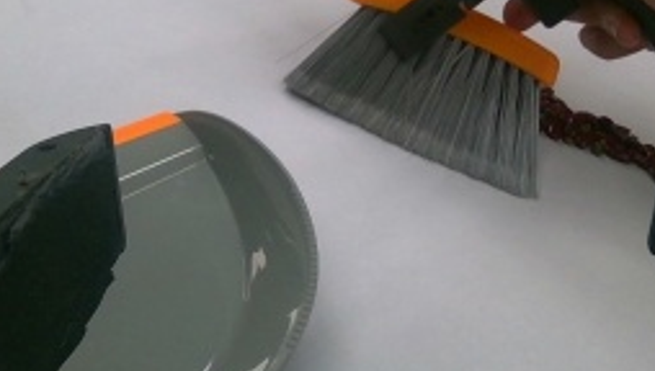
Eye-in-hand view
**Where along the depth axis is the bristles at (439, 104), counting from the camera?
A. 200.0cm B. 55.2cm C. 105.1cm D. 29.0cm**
D. 29.0cm

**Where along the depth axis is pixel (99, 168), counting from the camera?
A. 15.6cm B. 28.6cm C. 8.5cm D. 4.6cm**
C. 8.5cm

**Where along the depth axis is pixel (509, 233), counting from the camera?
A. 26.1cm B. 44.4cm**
A. 26.1cm

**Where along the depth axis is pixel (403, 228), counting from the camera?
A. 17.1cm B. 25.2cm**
B. 25.2cm

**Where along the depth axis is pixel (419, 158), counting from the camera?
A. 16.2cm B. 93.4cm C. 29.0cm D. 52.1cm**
C. 29.0cm

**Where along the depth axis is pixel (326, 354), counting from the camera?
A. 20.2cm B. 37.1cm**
A. 20.2cm

